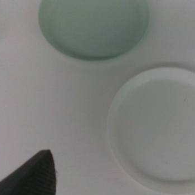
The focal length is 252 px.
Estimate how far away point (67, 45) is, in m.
0.429
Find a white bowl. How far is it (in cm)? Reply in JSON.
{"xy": [172, 128], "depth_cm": 38.5}
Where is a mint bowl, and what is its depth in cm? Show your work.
Location: (93, 25)
Opposite edges: (41, 30), (145, 30)
Apparent size = 145 - 41 = 104 px
Real size ≈ 17.8 cm
Depth = focal length × real size / apparent size = 252 × 17.8 / 104 = 43.1 cm
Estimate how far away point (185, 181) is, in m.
0.360
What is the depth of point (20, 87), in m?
0.406
